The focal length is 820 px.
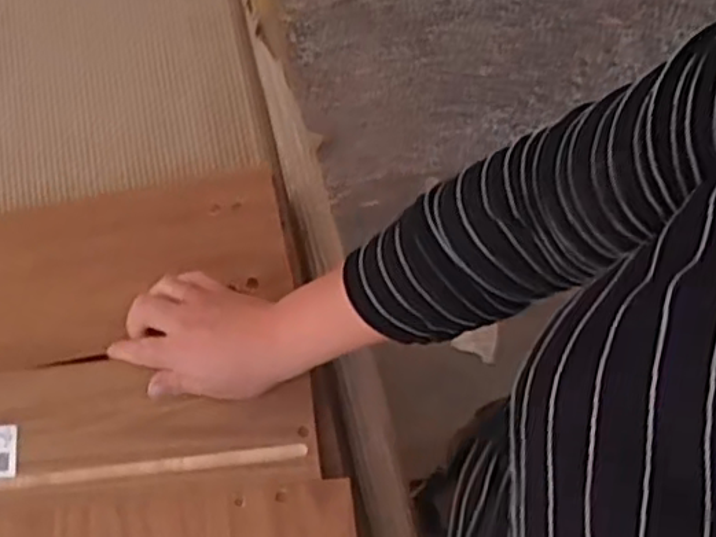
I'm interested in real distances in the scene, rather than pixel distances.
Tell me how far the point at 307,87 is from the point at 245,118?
945mm

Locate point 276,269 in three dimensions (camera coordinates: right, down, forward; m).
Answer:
(-0.068, 0.003, 0.672)

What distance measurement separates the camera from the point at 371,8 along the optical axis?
5.851 ft

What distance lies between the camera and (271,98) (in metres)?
0.79

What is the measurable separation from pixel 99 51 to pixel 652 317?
0.70 metres

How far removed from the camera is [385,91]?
1.72m

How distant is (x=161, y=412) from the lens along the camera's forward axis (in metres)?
0.61

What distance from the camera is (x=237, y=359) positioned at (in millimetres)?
579

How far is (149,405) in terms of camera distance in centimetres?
61.0

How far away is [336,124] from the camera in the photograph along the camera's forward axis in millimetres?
1678

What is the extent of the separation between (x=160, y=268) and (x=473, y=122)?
113.8 cm

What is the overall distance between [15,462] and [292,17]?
53.74 inches

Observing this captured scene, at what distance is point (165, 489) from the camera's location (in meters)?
0.59

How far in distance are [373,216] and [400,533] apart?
1.04 meters

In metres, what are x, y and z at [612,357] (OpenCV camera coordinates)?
(0.087, 0.032, 0.291)

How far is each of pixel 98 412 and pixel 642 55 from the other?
1.53 meters

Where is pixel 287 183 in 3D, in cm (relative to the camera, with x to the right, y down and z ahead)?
(-6.7, -7.6, 76.2)

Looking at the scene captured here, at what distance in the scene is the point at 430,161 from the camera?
1.67 meters

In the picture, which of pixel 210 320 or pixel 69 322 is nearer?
pixel 210 320
